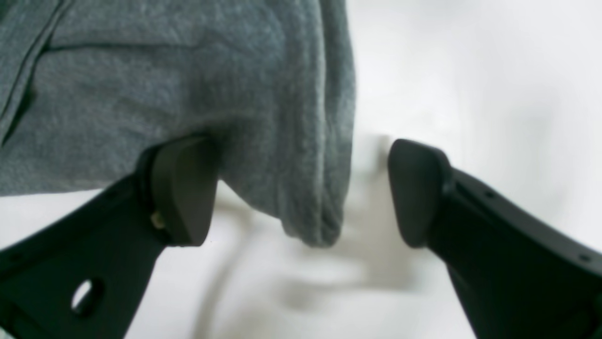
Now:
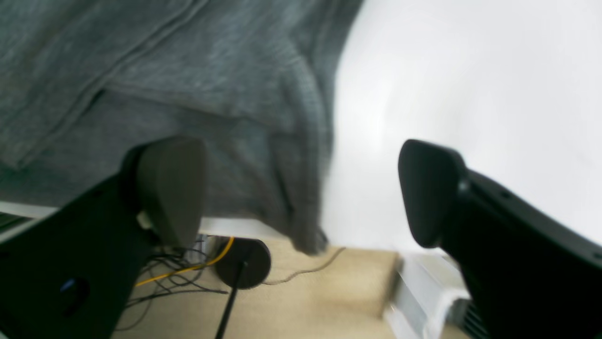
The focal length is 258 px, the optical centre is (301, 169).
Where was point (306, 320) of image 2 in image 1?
out of view
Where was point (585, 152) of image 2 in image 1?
out of view
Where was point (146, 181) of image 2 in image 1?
on the gripper
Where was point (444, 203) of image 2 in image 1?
on the gripper
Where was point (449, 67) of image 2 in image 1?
[388, 228]
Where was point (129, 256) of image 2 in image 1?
on the gripper
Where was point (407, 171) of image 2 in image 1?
on the gripper
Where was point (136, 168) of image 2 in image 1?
on the gripper
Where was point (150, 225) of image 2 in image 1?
on the gripper
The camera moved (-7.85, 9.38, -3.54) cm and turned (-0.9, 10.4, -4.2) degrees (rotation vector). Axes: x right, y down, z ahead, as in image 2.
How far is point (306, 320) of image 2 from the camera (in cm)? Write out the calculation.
In image 1: out of view, so can't triangulate
Estimated depth ≈ 102.9 cm
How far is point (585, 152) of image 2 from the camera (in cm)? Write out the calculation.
In image 1: out of view, so can't triangulate
Estimated depth ≈ 18.2 cm
